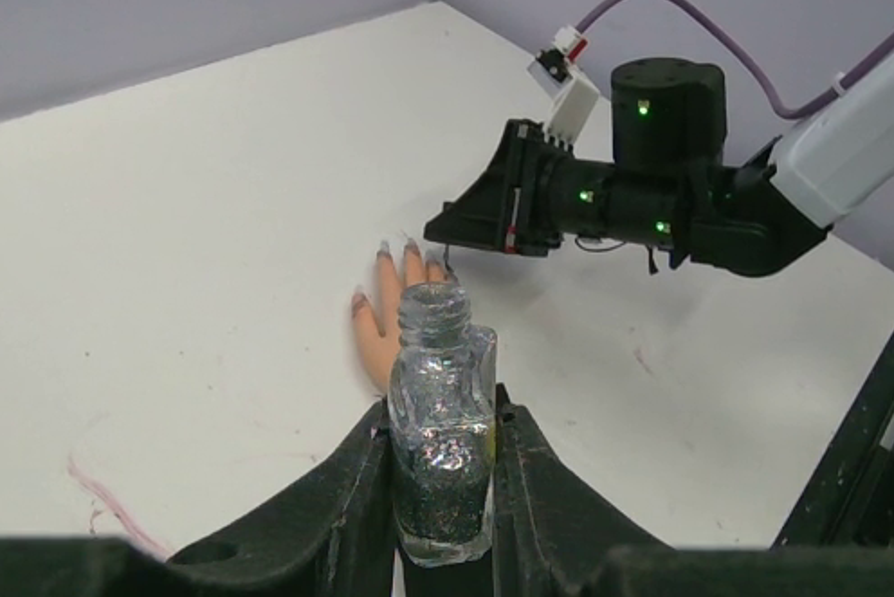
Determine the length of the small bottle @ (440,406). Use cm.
approximately 5.0 cm

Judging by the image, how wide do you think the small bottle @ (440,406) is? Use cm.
approximately 1.8 cm

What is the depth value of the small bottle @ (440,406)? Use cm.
approximately 11.9 cm

